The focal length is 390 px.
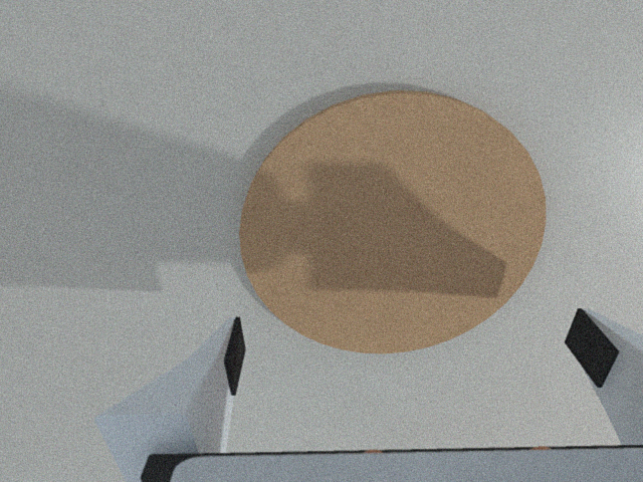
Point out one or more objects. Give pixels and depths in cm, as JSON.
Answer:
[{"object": "coaster", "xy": [392, 222], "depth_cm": 12.7}]

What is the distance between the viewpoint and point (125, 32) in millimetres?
103

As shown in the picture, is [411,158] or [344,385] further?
[344,385]

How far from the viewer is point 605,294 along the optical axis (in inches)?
5.80

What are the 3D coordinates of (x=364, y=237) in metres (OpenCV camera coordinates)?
(0.014, -0.001, 0.130)

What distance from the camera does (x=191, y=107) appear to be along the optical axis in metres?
0.113

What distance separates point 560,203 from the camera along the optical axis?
128 mm

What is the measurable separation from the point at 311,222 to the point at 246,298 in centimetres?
4.4

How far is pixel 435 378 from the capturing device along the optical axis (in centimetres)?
17.3

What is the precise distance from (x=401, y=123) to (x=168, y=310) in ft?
0.366

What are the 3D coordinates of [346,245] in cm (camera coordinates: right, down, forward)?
(0.8, 0.2, 13.2)

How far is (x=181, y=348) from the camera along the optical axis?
165mm

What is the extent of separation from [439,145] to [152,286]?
113 mm

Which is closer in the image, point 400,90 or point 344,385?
point 400,90

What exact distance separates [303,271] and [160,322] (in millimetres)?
66

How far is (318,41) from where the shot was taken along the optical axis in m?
0.103

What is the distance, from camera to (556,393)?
178 mm
